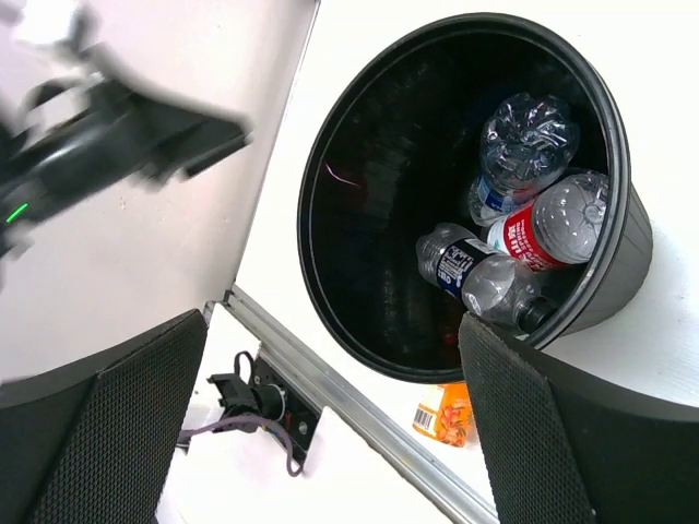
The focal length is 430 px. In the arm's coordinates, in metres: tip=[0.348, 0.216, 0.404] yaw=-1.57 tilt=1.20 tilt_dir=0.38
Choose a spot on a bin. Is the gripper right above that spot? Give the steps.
Bin: at (391, 164)
Where the gripper would land: (612, 329)
Offset right in the picture ≈ -0.123 m
Offset up in the picture ≈ 0.149 m
Picture right, in the arm's axes = (cos(yaw), sin(yaw)) = (cos(-1.57), sin(-1.57)) = (0.001, -1.000)
Picture up, in the arm's axes = (-sin(yaw), cos(yaw)) = (1.000, 0.001)
Move = offset right × picture right + offset up × picture up = -0.123 × (0.001, -1.000) + 0.149 × (1.000, 0.001) = (0.149, 0.123) m
Target = tip + move = (0.348, 0.216) + (0.149, 0.123) = (0.497, 0.339) m
Distance to move = √(0.149² + 0.123²) = 0.193 m
Lined up (within 0.02 m)? 0.193 ≥ 0.02, so no
